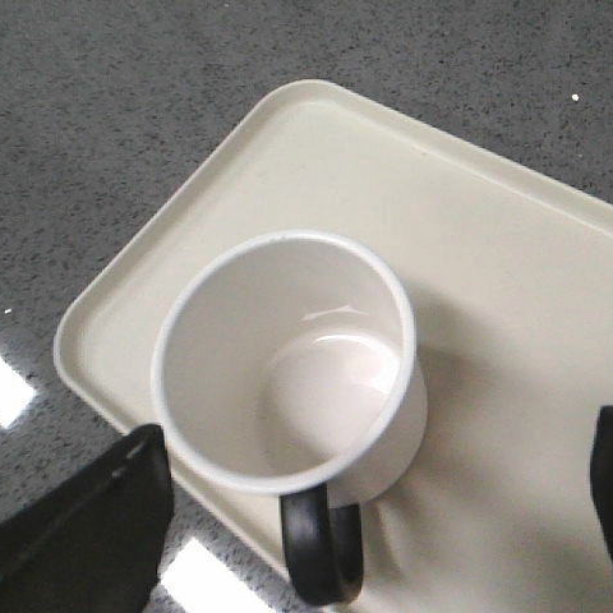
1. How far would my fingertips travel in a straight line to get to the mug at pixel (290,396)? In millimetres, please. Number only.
194
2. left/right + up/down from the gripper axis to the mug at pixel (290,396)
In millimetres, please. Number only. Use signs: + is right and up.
-45, -84
